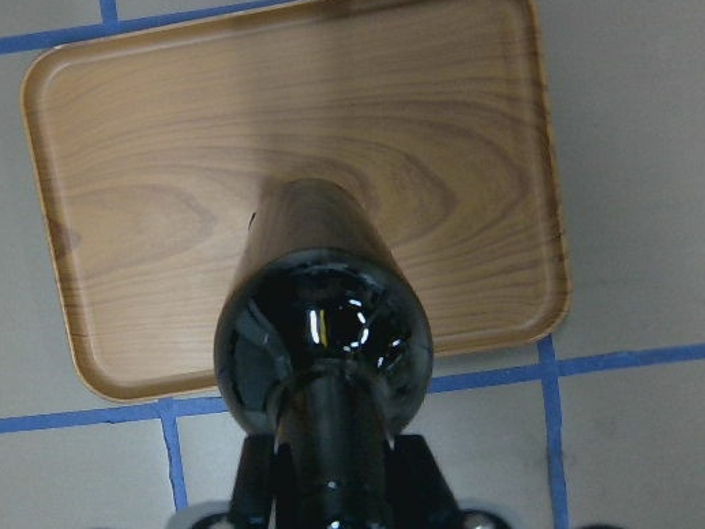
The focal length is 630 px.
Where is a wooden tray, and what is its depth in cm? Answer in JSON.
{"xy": [396, 92], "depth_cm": 38.1}
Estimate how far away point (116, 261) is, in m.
0.40
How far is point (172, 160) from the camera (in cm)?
39.2
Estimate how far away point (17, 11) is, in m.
0.39
